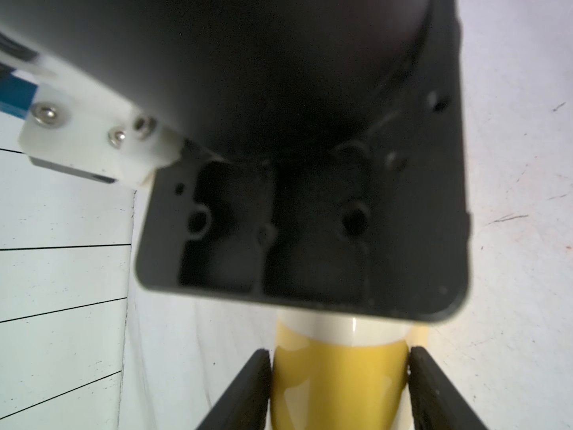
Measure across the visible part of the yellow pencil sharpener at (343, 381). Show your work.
Actual size ≈ 4.0 cm
Edge pixels: (273, 376), (405, 387)
Apparent size = √((405 − 273)² + (387 − 376)²) = 132 px
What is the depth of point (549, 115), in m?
0.117
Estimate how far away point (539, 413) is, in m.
0.114
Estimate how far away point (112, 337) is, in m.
0.258
